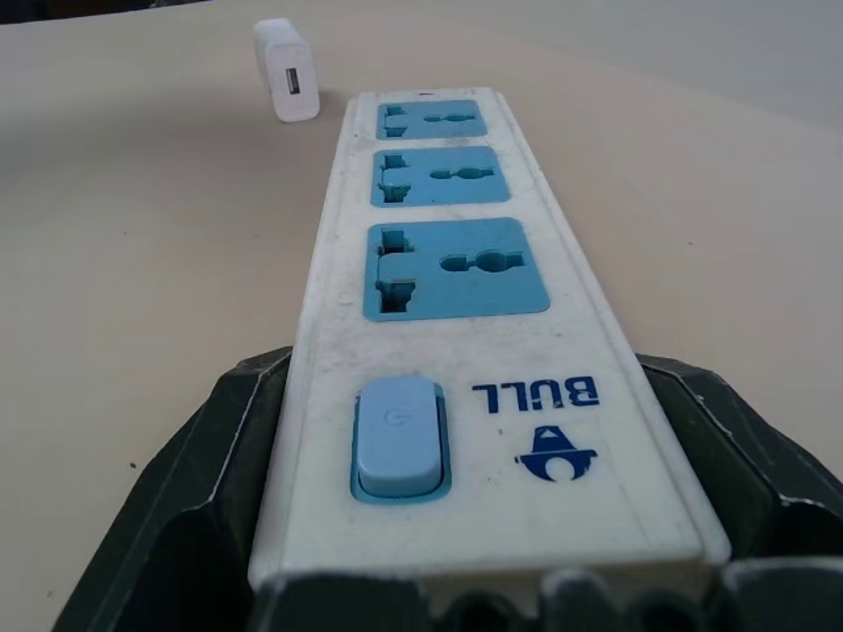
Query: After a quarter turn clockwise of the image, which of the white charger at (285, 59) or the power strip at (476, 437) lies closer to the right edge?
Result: The white charger
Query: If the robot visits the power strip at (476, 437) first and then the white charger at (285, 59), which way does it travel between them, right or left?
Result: Left
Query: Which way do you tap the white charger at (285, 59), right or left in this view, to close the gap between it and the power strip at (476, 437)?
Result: Right
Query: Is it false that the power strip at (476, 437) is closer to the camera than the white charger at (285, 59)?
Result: No
